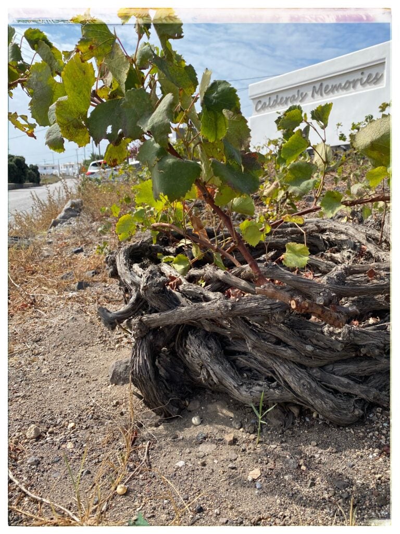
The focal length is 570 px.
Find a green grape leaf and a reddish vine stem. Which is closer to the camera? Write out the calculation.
Green grape leaf: pixel (75, 100), depth: about 79.3 cm
Reddish vine stem: pixel (232, 234), depth: about 98.5 cm
Depths: 79.3 < 98.5
Answer: green grape leaf
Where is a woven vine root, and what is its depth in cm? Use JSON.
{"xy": [263, 326], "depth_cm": 100.3}
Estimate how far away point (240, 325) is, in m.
1.011
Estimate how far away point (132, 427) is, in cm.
102.8
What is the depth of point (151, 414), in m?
1.091
